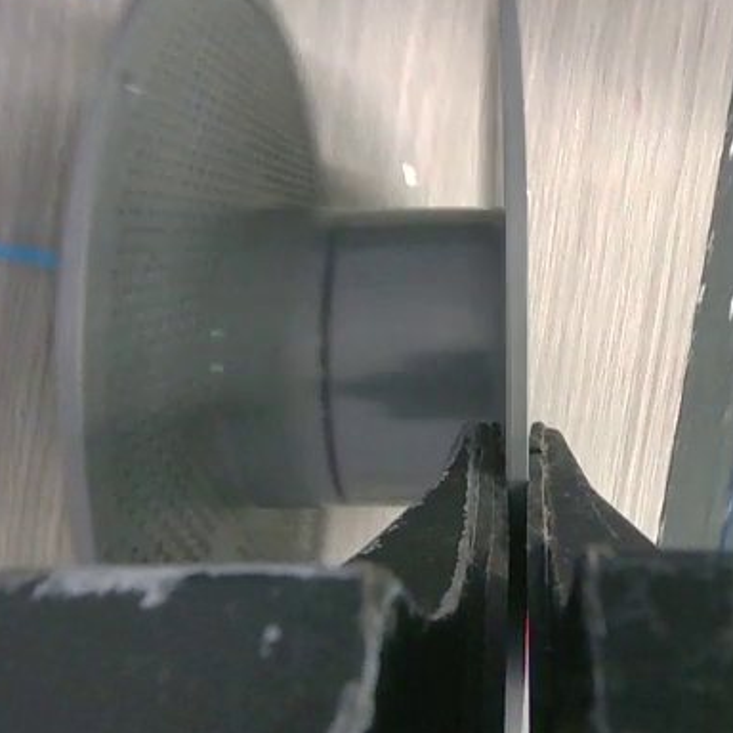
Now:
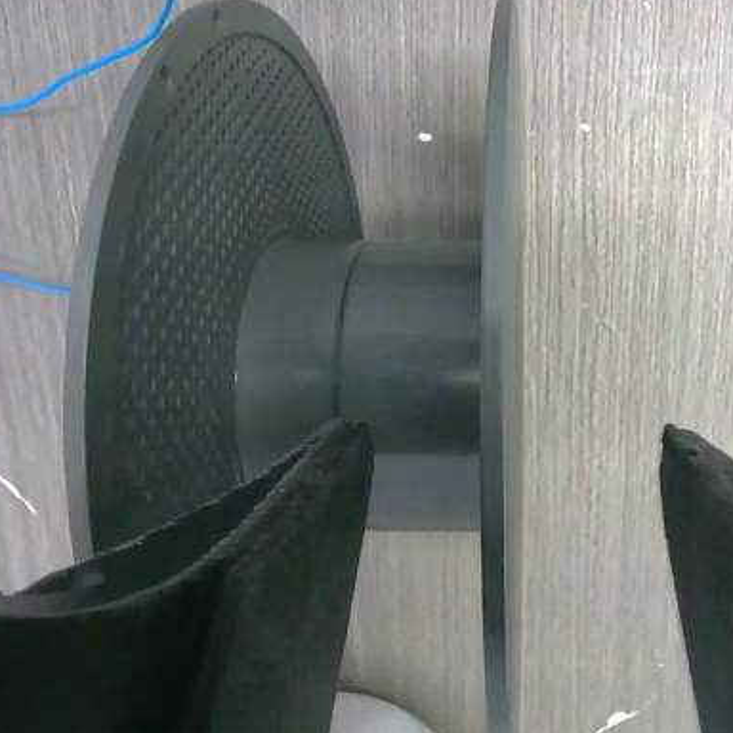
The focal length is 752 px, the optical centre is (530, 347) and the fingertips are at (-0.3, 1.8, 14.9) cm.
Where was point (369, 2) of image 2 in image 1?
[382, 38]
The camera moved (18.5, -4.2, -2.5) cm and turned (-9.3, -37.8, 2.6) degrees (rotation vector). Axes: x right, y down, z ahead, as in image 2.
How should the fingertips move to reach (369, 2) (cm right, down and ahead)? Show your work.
In image 1: (382, 38)
Lens distortion: small
Corrected for the turn = (382, 38) rotated by (9.3, 37.8, -2.6) degrees = (898, -163)
Shift in x = 898 - 369 = 529 px
Pixels from centre = 898 - 530 = 368 px
Depth = (focal length * move right - pixels from centre * move ahead) / shift = (752 * 18.5 - 368 * (-2.5)) / 529 = (13912 - (-920)) / 529 = 14832 / 529 = 28.0 cm
Right of the camera ≈ -6.1 cm
Down from the camera ≈ -13.0 cm
Offset = (right, down, depth) - fingertips = (-6.1, -13.0, 28.0) - (-0.3, 1.8, 14.9) = (-5.8, -14.8, 13.1) cm
Between the fingers? no
